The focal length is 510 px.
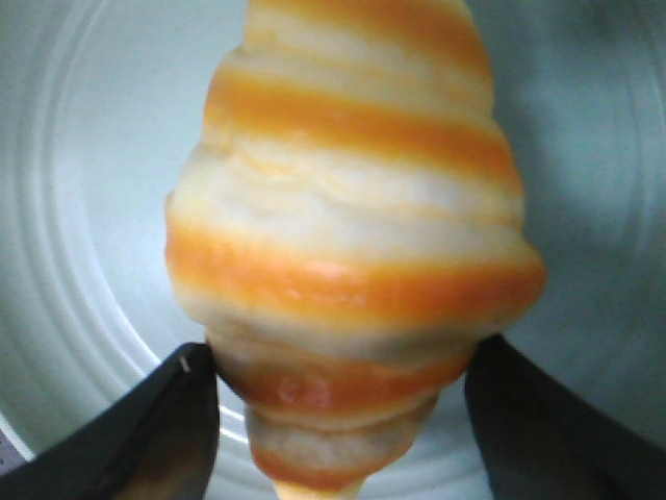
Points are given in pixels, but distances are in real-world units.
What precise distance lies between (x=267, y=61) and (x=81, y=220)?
8.7cm

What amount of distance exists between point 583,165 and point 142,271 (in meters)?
0.121

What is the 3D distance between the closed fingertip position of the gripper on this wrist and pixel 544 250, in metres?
0.061

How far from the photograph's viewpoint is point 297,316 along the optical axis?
0.283ft

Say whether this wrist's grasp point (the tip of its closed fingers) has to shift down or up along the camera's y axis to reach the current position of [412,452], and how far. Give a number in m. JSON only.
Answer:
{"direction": "down", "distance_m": 0.026}

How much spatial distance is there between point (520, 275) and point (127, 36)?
0.384ft

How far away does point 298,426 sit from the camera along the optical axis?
102mm

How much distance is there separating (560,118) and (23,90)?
5.45 inches

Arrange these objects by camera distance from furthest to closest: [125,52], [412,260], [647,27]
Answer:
[125,52] > [647,27] > [412,260]

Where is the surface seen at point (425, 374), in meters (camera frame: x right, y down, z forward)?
(0.018, 0.025, 0.096)

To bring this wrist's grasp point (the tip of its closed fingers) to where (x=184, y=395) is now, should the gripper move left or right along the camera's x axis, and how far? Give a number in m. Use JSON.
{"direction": "left", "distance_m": 0.030}

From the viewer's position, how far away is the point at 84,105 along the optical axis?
0.466 ft

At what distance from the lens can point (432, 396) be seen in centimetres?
10.4

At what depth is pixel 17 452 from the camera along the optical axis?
0.166m

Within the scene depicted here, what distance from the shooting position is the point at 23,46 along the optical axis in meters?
0.134

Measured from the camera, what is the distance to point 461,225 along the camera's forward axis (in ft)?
0.285

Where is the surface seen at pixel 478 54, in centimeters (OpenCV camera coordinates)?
(2.9, -3.5, 9.9)

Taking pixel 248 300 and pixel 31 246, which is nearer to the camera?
pixel 248 300

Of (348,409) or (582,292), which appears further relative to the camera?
(582,292)

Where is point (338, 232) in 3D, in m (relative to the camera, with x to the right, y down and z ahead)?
(0.001, -0.001, 0.084)

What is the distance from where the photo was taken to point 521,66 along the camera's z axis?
126 millimetres

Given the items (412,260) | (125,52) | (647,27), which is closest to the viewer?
(412,260)

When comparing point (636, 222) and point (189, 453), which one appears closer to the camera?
point (189, 453)

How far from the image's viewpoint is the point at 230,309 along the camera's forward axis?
9.0 centimetres

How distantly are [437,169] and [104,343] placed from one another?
112 millimetres

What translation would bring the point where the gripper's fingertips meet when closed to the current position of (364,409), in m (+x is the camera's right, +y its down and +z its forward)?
(0.003, 0.000, -0.021)
